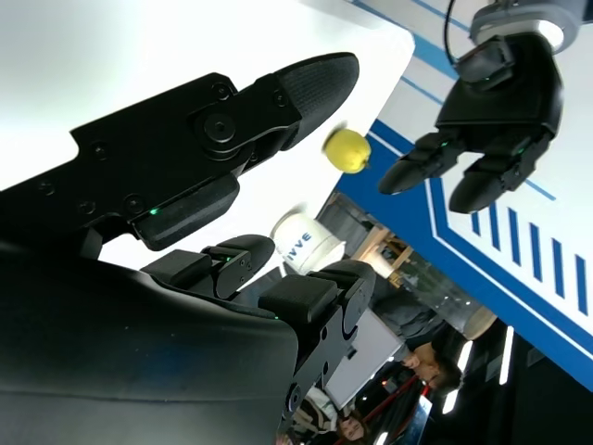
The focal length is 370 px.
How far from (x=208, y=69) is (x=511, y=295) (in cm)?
111.5

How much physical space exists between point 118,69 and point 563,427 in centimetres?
405.9

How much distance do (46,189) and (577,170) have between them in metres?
1.122

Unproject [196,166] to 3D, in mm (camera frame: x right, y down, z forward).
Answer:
(-22, -13, 78)

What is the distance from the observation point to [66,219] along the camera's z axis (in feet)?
0.215

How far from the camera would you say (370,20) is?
1.328 ft

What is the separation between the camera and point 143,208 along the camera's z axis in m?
0.072

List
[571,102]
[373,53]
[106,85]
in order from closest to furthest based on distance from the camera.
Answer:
1. [106,85]
2. [373,53]
3. [571,102]

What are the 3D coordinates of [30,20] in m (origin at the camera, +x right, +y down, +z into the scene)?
(-0.119, -0.090, 0.160)

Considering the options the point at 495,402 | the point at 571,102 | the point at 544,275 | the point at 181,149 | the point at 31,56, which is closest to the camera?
the point at 181,149

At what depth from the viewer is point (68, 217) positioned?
0.066 m

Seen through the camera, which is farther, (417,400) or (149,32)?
(417,400)

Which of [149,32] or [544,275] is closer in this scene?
[149,32]

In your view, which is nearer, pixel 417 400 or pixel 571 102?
pixel 571 102

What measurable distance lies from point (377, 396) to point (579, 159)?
4243 mm

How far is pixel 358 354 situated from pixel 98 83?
1.545m

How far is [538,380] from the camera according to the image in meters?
3.567

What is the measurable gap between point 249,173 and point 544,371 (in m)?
4.328

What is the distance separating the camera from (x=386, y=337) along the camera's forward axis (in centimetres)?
154.3

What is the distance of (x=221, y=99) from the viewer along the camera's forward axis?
0.082 metres

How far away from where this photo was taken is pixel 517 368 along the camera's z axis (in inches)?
151.99

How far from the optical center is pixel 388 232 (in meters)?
1.351

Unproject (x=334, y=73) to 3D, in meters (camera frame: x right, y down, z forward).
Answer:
(0.010, -0.041, 0.099)
